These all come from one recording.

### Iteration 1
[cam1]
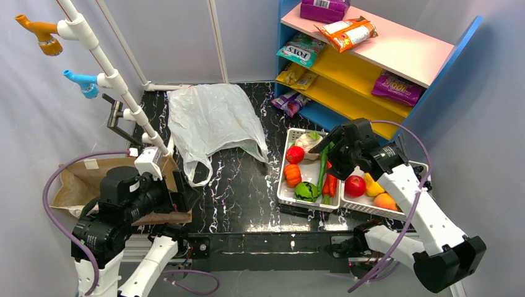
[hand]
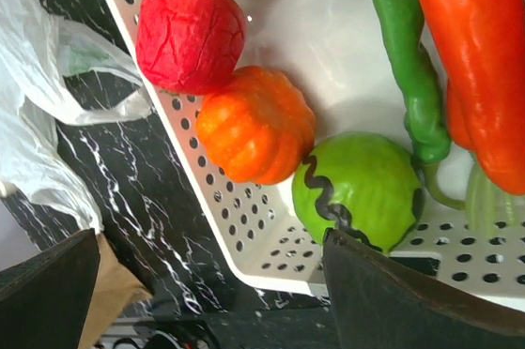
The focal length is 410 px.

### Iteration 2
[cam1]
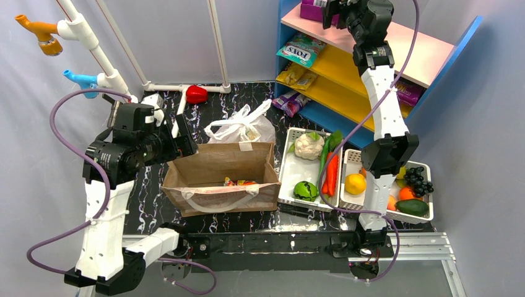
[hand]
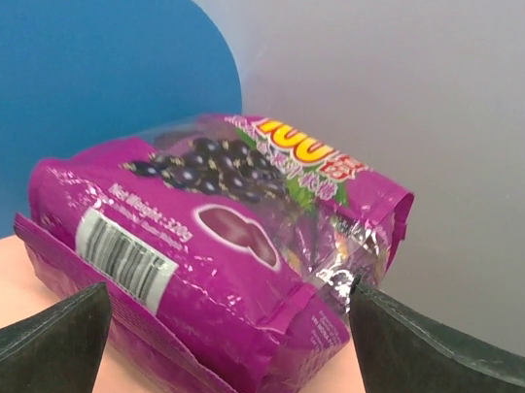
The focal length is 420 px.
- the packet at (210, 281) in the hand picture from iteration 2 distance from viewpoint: 0.140m
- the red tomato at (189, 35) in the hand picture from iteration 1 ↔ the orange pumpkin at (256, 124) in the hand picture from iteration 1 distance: 0.066m
